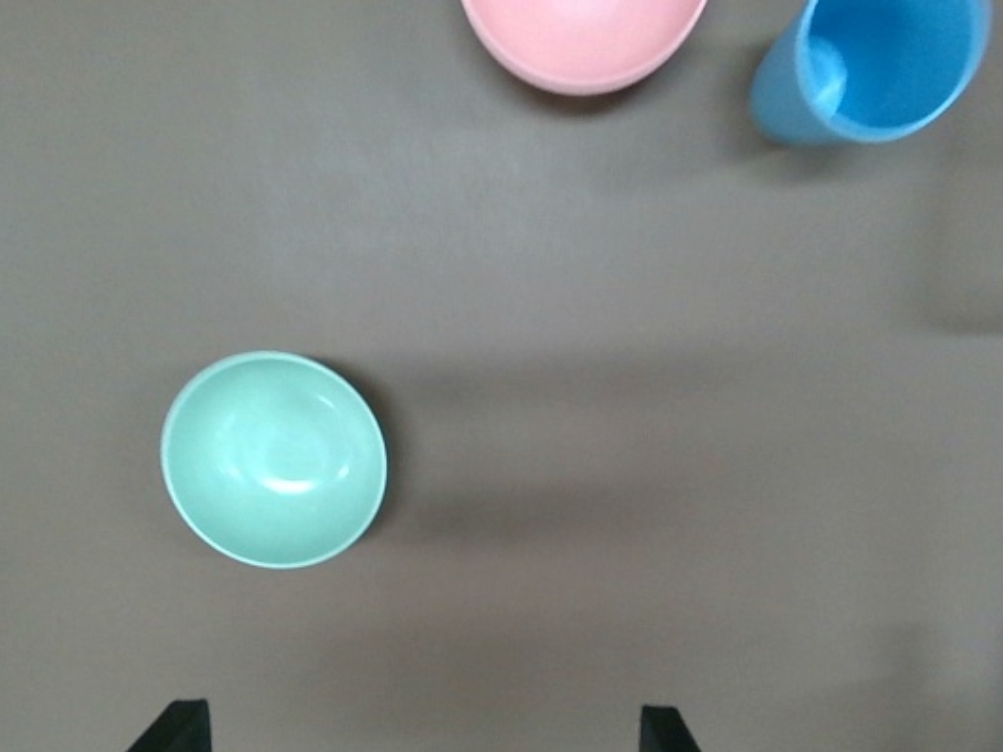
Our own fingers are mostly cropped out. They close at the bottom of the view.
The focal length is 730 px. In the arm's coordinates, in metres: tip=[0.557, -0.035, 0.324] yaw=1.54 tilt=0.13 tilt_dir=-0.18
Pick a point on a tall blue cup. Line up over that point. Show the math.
Tall blue cup: pixel (862, 70)
Spot straight below the gripper: (467, 424)
Error right in the image ~ 0.227 m
Error up in the image ~ 0.207 m
Image right, in the arm's axes = (cos(yaw), sin(yaw)) = (cos(1.54), sin(1.54)) = (0.031, 1.000)
Image up, in the arm's axes = (-sin(yaw), cos(yaw)) = (-1.000, 0.031)
Move = error right * image right + error up * image up = 0.227 * (0.031, 1.000) + 0.207 * (-1.000, 0.031) = (-0.200, 0.233) m
Target = tip + move = (0.557, -0.035) + (-0.200, 0.233) = (0.357, 0.198) m
Length of the move = sqrt((-0.200)**2 + 0.233**2) = 0.307 m
Lined up to begin with (within 0.02 m)? 0.307 >= 0.02, so no
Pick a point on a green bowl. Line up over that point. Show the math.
Green bowl: pixel (272, 443)
Spot straight below the gripper: (467, 424)
Error right in the image ~ -0.129 m
Error up in the image ~ -0.010 m
Image right, in the arm's axes = (cos(yaw), sin(yaw)) = (cos(1.54), sin(1.54)) = (0.031, 1.000)
Image up, in the arm's axes = (-sin(yaw), cos(yaw)) = (-1.000, 0.031)
Move = error right * image right + error up * image up = -0.129 * (0.031, 1.000) + (-0.010) * (-1.000, 0.031) = (0.006, -0.129) m
Target = tip + move = (0.557, -0.035) + (0.006, -0.129) = (0.563, -0.164) m
Length of the move = sqrt(0.006**2 + (-0.129)**2) = 0.129 m
Lined up to begin with (within 0.02 m)? 0.129 >= 0.02, so no
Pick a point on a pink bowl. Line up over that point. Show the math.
Pink bowl: pixel (564, 46)
Spot straight below the gripper: (467, 424)
Error right in the image ~ 0.059 m
Error up in the image ~ 0.223 m
Image right, in the arm's axes = (cos(yaw), sin(yaw)) = (cos(1.54), sin(1.54)) = (0.031, 1.000)
Image up, in the arm's axes = (-sin(yaw), cos(yaw)) = (-1.000, 0.031)
Move = error right * image right + error up * image up = 0.059 * (0.031, 1.000) + 0.223 * (-1.000, 0.031) = (-0.221, 0.066) m
Target = tip + move = (0.557, -0.035) + (-0.221, 0.066) = (0.336, 0.031) m
Length of the move = sqrt((-0.221)**2 + 0.066**2) = 0.231 m
Lined up to begin with (within 0.02 m)? 0.231 >= 0.02, so no
